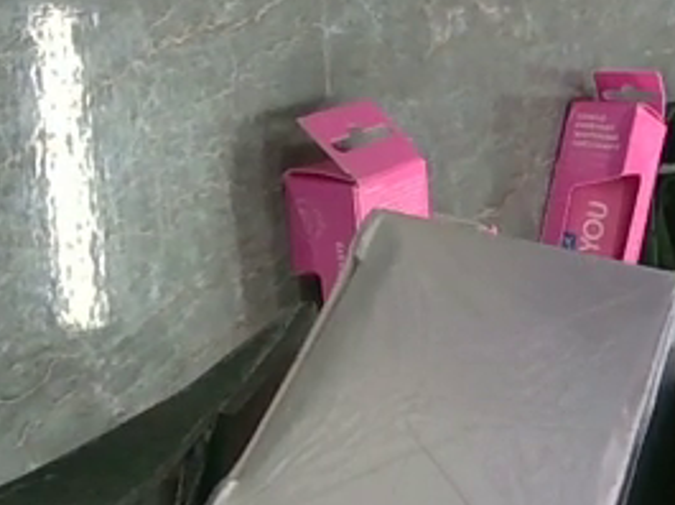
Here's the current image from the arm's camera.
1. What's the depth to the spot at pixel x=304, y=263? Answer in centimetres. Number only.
32.9
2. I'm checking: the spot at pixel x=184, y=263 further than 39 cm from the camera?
No
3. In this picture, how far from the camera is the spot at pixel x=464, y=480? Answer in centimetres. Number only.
9.3
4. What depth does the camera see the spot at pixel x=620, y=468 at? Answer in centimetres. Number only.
9.1
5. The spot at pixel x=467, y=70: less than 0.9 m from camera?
Yes
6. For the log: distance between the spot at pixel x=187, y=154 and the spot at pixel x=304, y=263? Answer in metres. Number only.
0.058
